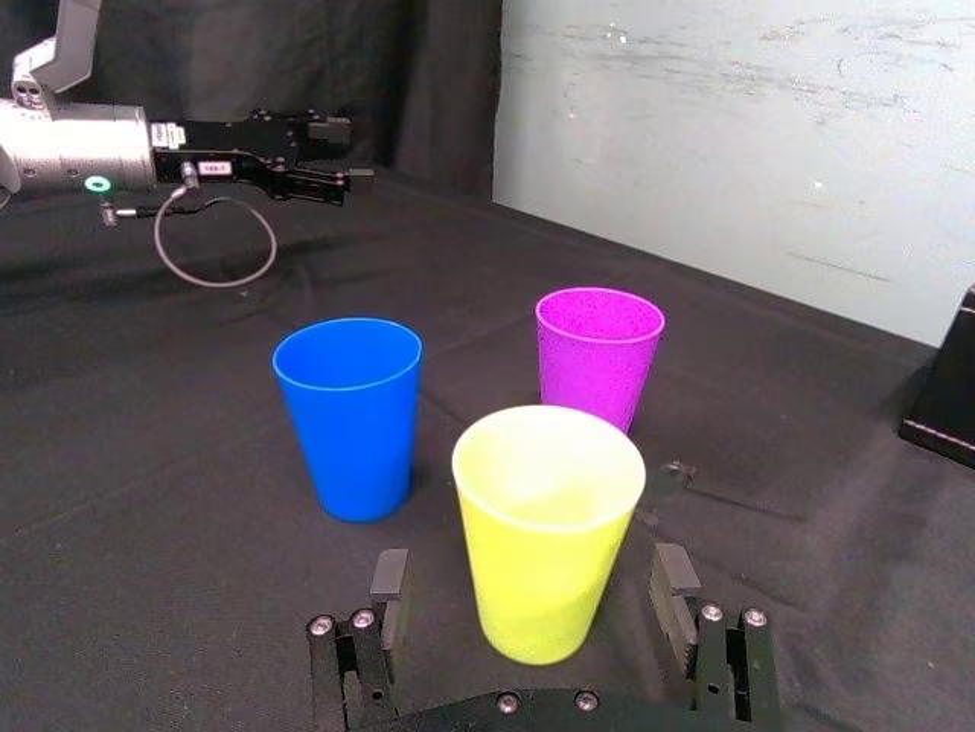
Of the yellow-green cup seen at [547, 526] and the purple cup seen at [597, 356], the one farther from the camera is the purple cup.
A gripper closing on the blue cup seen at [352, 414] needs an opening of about 5.3 cm.
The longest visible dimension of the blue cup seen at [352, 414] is 9.5 cm.
